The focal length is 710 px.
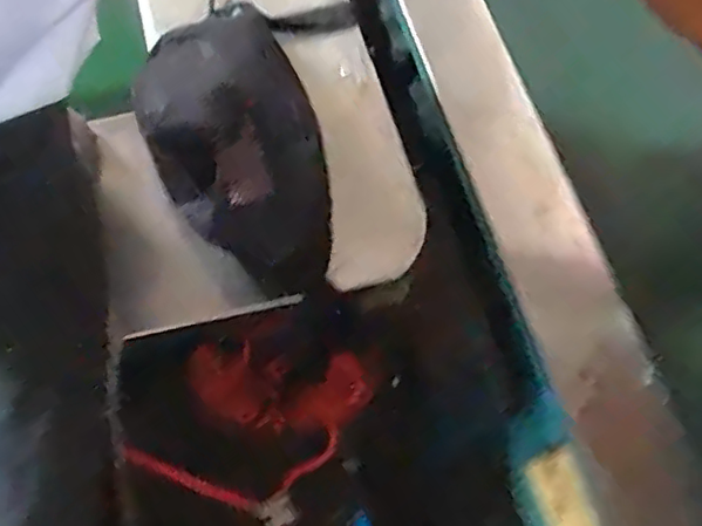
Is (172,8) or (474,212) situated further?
(172,8)

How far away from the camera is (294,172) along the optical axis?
0.585m

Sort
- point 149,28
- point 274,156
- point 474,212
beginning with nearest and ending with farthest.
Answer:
point 274,156 < point 474,212 < point 149,28

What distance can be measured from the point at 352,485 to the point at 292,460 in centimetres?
7.3

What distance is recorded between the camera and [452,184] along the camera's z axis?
65.3 centimetres

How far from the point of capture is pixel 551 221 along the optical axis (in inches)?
25.09

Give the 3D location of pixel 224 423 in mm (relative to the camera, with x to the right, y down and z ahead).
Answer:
(-153, 191, 844)

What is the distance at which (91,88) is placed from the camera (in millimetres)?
691

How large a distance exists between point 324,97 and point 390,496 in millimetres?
448

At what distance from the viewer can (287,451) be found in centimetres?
84.0

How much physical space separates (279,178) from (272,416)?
0.362 m

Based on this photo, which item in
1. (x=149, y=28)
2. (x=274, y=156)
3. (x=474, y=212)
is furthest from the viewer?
(x=149, y=28)

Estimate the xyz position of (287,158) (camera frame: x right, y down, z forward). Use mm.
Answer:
(-54, -87, 586)

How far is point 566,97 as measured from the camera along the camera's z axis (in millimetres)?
725

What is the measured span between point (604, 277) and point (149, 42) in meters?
0.490

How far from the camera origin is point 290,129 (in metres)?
0.589

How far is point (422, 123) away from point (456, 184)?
0.234 ft

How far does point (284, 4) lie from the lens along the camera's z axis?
71.3 centimetres

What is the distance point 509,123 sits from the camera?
66.2 cm

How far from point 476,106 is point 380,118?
88 millimetres

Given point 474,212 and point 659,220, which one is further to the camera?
point 659,220

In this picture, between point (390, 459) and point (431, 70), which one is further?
point (390, 459)

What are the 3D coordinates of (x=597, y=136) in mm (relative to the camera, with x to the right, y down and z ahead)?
(235, -124, 725)
